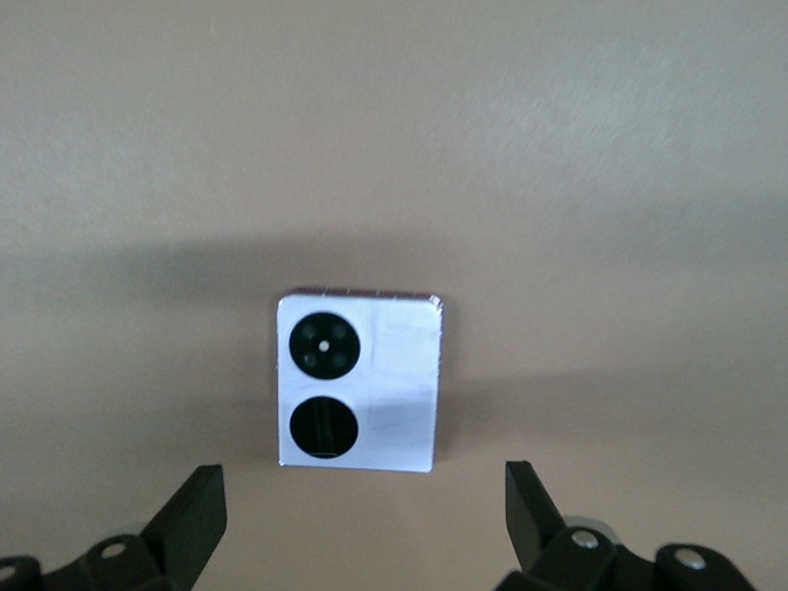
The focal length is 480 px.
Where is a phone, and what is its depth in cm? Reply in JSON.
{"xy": [357, 350], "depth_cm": 21.2}
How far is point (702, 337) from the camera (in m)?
0.222
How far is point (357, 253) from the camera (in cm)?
21.9
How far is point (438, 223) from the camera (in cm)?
21.6
